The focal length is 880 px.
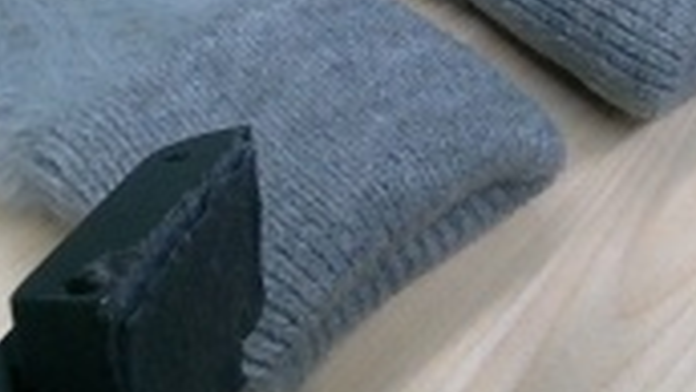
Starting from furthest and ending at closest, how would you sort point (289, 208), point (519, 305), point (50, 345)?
point (519, 305)
point (289, 208)
point (50, 345)

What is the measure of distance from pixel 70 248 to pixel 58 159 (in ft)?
0.28

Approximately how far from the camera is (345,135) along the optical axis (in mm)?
160

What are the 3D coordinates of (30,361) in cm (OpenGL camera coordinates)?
(-2.3, -1.2, -7.1)

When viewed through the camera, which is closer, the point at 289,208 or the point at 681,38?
the point at 289,208

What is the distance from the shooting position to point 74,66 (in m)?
0.17

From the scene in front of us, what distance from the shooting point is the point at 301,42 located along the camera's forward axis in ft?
0.57

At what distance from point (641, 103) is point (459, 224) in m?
0.05

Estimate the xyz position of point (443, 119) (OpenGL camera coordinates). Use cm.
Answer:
(1.8, 1.5, -16.3)

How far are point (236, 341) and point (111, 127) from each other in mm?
75

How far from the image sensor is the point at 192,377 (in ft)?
0.27

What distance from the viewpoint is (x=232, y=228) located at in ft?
0.30

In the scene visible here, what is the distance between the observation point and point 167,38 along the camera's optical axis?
172mm

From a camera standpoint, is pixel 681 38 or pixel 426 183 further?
pixel 681 38

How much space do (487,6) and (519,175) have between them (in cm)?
5.5

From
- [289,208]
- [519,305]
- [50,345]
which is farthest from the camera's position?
[519,305]

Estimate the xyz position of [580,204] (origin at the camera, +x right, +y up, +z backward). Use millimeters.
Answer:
(52, -2, -190)

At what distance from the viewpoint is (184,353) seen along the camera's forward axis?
0.08m

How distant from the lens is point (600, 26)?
0.18 m

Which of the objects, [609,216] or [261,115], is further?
[609,216]

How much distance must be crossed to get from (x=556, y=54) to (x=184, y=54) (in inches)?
3.21

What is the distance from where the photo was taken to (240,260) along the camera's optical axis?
0.10m

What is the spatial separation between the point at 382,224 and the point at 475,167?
0.072 feet
